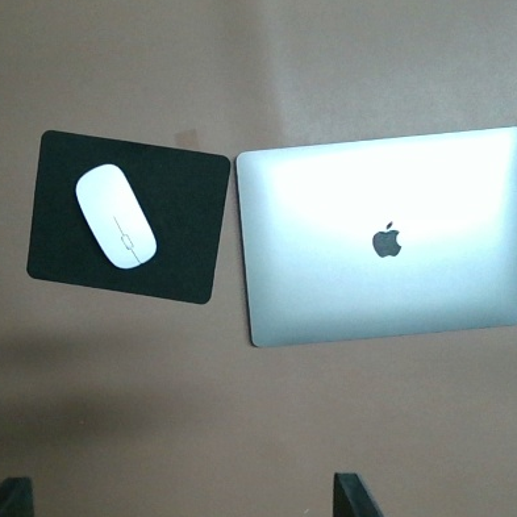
claw alignment to the silver-grey laptop at x=382, y=236 = 185 millimeters to the right, then 90 millimeters up
